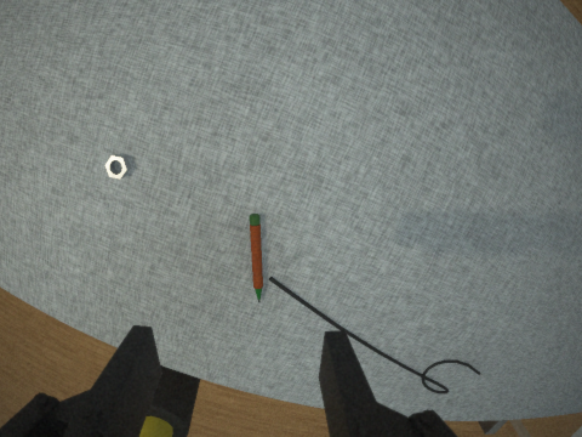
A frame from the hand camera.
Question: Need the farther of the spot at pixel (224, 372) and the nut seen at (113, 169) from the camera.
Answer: the spot at pixel (224, 372)

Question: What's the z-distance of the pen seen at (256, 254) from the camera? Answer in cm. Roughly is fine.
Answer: 28 centimeters

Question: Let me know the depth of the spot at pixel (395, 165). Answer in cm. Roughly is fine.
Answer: 27 centimeters

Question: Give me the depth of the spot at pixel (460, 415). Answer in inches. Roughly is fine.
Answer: 16 inches

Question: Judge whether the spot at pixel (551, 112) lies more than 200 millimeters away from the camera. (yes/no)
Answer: yes

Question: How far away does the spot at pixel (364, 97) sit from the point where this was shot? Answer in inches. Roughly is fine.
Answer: 10 inches

